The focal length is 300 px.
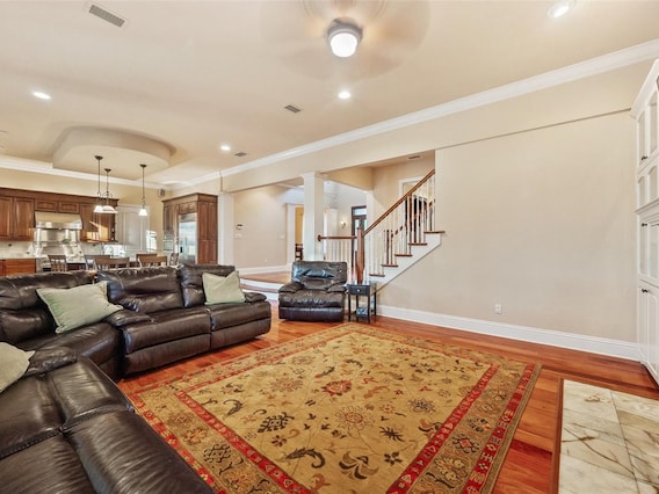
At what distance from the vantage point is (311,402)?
7.36ft

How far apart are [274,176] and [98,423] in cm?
575

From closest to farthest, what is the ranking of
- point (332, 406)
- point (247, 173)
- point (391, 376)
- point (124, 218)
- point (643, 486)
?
point (643, 486) < point (332, 406) < point (391, 376) < point (247, 173) < point (124, 218)

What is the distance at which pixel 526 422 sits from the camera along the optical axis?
2000 mm

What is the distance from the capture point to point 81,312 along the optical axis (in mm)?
2679

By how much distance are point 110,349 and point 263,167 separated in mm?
4963

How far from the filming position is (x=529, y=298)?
362cm

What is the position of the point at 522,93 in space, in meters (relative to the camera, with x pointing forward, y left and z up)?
(3.61, -2.32, 1.85)

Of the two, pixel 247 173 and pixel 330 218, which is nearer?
pixel 247 173

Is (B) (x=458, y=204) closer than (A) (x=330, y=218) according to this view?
Yes

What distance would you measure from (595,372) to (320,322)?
124 inches

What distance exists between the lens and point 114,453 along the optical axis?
3.50 ft

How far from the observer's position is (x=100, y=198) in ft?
25.6

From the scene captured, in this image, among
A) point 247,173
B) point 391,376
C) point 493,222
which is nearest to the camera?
point 391,376

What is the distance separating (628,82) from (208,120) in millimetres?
5126

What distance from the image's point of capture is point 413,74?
11.1 ft

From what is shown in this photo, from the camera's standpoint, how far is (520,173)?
12.1ft

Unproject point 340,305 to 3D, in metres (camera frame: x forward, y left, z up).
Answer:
(4.51, -0.16, -0.87)

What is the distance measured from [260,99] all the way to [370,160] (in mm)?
1975

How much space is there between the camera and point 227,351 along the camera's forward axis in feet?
11.0

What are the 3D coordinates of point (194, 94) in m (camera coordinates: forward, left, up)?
(3.84, 1.71, 1.93)

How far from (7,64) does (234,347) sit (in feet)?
12.5
